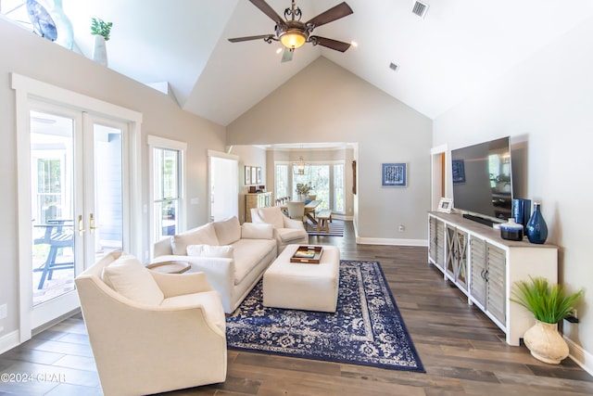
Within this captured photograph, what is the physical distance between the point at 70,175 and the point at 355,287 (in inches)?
141

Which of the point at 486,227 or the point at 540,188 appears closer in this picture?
the point at 540,188

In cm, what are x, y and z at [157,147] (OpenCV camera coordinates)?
(-216, -78, 436)

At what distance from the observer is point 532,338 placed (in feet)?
7.29

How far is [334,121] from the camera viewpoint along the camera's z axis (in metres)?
6.17

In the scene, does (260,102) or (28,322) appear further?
(260,102)

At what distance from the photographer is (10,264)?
238 cm

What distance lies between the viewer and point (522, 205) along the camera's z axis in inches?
105

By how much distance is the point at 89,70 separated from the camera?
3.09m

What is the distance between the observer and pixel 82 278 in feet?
5.37

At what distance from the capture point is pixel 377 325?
2.72 m

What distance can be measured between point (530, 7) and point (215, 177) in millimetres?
6724

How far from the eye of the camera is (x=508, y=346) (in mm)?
2393

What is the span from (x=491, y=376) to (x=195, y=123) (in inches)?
214

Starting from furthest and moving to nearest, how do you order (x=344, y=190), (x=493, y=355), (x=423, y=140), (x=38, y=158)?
(x=344, y=190), (x=423, y=140), (x=38, y=158), (x=493, y=355)

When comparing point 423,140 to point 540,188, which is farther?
point 423,140

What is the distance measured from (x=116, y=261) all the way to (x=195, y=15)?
316 cm

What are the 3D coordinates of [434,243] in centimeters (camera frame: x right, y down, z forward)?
(221, 73, 450)

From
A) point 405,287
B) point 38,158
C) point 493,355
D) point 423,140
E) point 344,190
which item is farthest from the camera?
point 344,190

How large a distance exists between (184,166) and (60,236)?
2362 mm

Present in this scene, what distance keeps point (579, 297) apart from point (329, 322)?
78.9 inches

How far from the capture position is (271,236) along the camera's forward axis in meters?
4.74

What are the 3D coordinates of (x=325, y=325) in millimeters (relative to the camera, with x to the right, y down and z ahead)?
(284, 1245, 2725)
